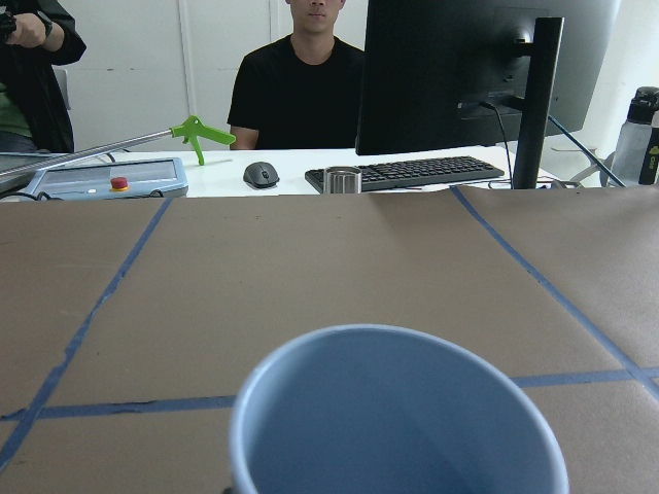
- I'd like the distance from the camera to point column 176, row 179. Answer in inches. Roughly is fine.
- roughly 38 in
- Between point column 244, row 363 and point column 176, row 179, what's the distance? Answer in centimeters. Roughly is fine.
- roughly 71 cm
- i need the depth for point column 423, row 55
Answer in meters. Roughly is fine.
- roughly 0.69 m
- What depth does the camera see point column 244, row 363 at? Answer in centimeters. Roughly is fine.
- roughly 34 cm
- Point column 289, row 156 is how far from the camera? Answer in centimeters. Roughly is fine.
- roughly 125 cm
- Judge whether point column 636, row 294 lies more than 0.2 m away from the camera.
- yes
